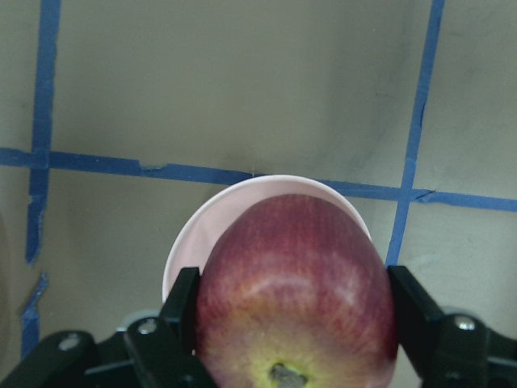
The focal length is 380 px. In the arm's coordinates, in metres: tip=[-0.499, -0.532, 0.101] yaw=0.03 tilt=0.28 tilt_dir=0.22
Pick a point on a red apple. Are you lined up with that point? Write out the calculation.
Red apple: at (295, 303)
Going straight down, the gripper lands at: (292, 284)
Gap right in the image ≈ -0.013 m
Gap up in the image ≈ 0.012 m (as if seen from straight overhead; perspective puts the point's pixel below the landing spot)
Image right, in the arm's axes = (cos(yaw), sin(yaw)) = (cos(0.03), sin(0.03)) = (1.000, 0.030)
Image up, in the arm's axes = (-sin(yaw), cos(yaw)) = (-0.030, 1.000)
Move = gap right × image right + gap up × image up = -0.013 × (1.000, 0.030) + 0.012 × (-0.030, 1.000) = (-0.013, 0.012) m
Goal = tip + move = (-0.499, -0.532) + (-0.013, 0.012) = (-0.512, -0.520) m
Length of the move = √((-0.013)² + 0.012²) = 0.018 m
Lined up (within 0.02 m)? 0.018 < 0.02, so yes
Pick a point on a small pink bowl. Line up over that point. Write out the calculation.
Small pink bowl: at (195, 242)
Going straight down, the gripper lands at: (292, 284)
Gap right in the image ≈ -0.037 m
Gap up in the image ≈ 0.009 m
Image right, in the arm's axes = (cos(yaw), sin(yaw)) = (cos(0.03), sin(0.03)) = (1.000, 0.030)
Image up, in the arm's axes = (-sin(yaw), cos(yaw)) = (-0.030, 1.000)
Move = gap right × image right + gap up × image up = -0.037 × (1.000, 0.030) + 0.009 × (-0.030, 1.000) = (-0.037, 0.008) m
Goal = tip + move = (-0.499, -0.532) + (-0.037, 0.008) = (-0.536, -0.524) m
Length of the move = √((-0.037)² + 0.008²) = 0.038 m
Lined up before the move (within 0.02 m)? 0.038 ≥ 0.02, so no
